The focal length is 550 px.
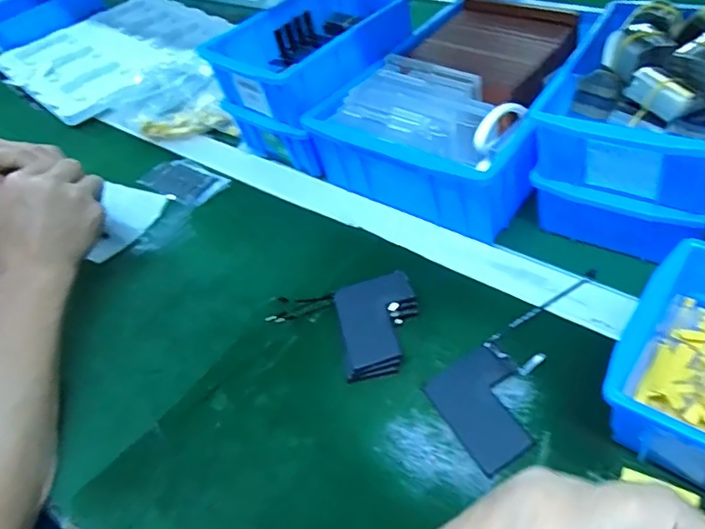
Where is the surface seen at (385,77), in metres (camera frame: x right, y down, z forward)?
(0.033, -0.187, 0.536)

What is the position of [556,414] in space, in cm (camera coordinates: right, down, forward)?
(13.2, 9.7, 34.8)

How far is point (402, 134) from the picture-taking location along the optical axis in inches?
19.17

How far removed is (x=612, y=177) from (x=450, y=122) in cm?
15.3

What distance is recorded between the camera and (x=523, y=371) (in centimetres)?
37.1

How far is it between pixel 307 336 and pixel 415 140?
0.635 feet

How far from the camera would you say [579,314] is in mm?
391

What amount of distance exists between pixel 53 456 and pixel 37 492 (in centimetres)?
2.9

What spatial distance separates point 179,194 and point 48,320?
0.712 ft

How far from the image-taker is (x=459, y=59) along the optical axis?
0.883 m

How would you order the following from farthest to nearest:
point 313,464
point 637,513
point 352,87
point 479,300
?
point 352,87, point 479,300, point 313,464, point 637,513

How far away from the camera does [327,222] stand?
51.4cm

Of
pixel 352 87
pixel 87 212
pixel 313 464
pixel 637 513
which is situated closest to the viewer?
pixel 637 513

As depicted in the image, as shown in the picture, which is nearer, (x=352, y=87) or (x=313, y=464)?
(x=313, y=464)

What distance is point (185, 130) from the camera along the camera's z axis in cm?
67.5

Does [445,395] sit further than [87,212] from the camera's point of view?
No

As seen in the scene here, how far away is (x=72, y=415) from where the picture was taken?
443 mm

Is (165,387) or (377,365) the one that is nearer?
(377,365)

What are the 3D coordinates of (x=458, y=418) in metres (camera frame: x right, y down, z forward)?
(0.071, 0.102, 0.364)

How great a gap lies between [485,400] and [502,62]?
0.698 m

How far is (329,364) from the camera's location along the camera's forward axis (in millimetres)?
415

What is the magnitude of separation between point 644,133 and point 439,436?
0.241 metres

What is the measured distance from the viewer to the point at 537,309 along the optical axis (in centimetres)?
40.0
